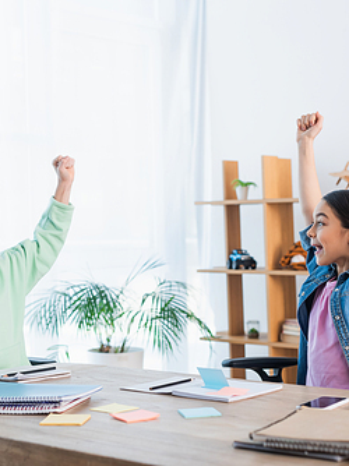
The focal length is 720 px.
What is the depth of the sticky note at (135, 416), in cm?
136.8
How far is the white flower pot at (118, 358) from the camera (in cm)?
366.9
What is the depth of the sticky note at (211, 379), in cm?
164.3
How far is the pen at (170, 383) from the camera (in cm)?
170.9
